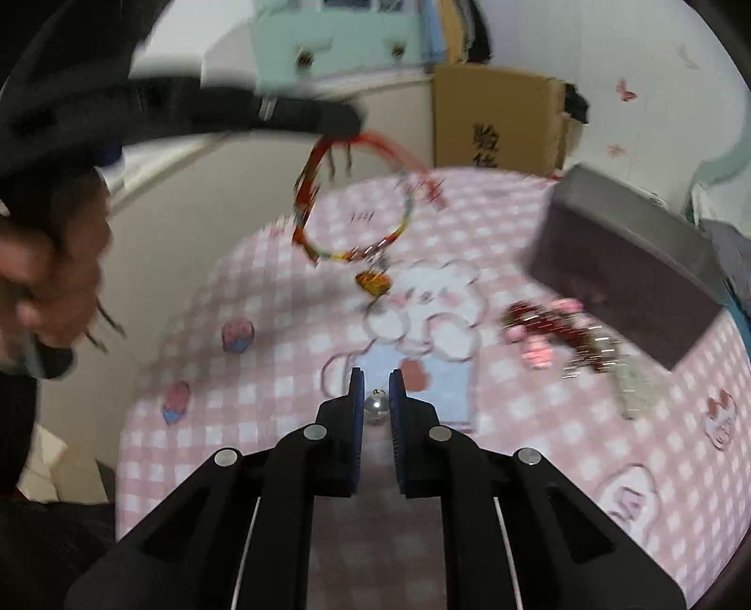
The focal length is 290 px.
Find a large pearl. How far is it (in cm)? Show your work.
Location: (376, 403)
Edges: (376, 389), (376, 423)
Apparent span = 423 − 389 = 34 px
Real span ≈ 1.7 cm
Distance = focal length × real span ÷ apparent span = 290 × 1.7 ÷ 34 = 14.5 cm
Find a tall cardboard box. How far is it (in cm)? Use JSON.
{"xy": [494, 117], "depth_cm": 76.9}
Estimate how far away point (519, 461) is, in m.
0.063
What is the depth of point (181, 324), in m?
0.193
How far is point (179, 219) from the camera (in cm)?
49.8
